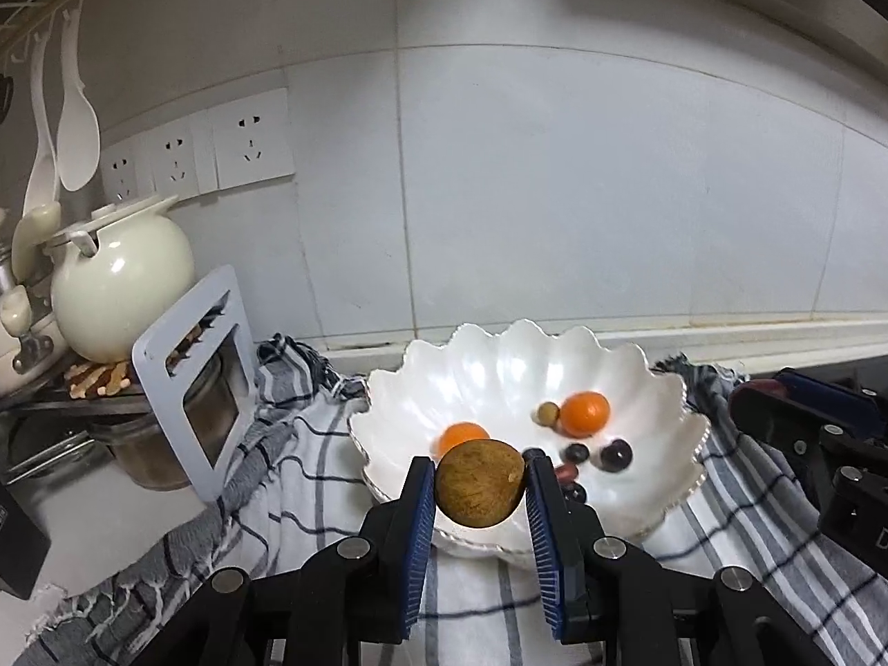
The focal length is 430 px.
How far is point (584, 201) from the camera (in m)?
0.409
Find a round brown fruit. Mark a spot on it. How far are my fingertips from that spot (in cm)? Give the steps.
Where the fingertips would meet: at (479, 470), depth: about 13.1 cm
Round brown fruit: at (479, 482), depth: about 11.0 cm
Forward = object depth - fingertip depth = 11.0 - 13.1 = -2.1 cm
Right of the fingertips: about 0.0 cm
Down from the fingertips: about -0.2 cm
Straight-line distance = sqrt(forward^2 + right^2 + down^2) = sqrt((-2.1)^2 + 0.0^2 + (-0.2)^2) = 2.1 cm
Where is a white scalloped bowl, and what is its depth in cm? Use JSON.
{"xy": [486, 375], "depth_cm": 43.4}
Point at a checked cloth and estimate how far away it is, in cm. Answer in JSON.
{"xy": [472, 665], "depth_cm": 21.2}
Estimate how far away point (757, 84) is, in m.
0.338
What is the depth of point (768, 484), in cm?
28.7
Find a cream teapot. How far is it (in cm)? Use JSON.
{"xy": [119, 285], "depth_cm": 24.7}
